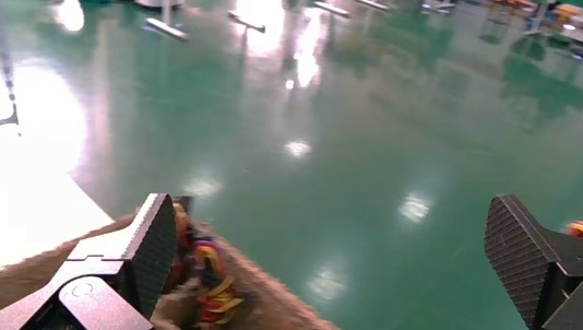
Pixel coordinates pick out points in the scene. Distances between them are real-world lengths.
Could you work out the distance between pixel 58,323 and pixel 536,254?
10.7 cm.

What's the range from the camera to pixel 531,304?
11.4 cm.

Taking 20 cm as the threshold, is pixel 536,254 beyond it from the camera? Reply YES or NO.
NO.

